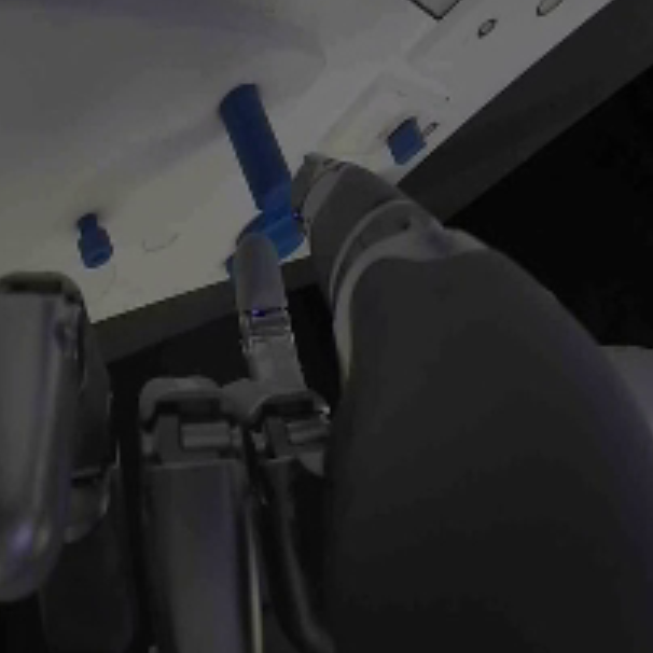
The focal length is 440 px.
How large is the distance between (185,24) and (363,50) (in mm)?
107

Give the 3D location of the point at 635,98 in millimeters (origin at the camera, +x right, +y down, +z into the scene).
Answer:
(911, -558, 1023)

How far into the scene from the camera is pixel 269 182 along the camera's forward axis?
0.151 metres

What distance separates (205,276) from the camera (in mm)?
343

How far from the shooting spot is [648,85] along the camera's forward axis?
3.290 ft

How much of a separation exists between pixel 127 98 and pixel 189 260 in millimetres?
181

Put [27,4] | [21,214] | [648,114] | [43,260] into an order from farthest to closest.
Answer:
[648,114], [43,260], [21,214], [27,4]

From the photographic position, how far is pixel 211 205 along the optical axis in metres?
0.246

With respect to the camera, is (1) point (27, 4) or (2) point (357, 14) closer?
(1) point (27, 4)

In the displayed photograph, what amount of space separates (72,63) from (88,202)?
0.200 feet

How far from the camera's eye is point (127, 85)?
0.118m

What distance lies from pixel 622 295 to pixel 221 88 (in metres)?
1.289

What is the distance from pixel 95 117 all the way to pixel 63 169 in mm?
20

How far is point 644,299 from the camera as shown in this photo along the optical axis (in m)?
1.059

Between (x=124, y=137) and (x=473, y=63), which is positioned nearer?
(x=124, y=137)

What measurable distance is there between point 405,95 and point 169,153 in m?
0.158

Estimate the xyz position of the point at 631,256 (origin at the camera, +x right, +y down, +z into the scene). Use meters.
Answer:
(0.888, -0.168, 1.065)

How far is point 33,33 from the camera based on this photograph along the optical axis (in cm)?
8.3

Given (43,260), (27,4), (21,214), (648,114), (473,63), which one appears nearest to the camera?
(27,4)

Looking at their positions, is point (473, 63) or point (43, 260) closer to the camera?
point (43, 260)

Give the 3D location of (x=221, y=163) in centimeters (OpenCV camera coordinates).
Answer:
(-4.8, -5.9, 19.0)

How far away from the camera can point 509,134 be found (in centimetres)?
48.7

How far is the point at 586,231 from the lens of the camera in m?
1.098
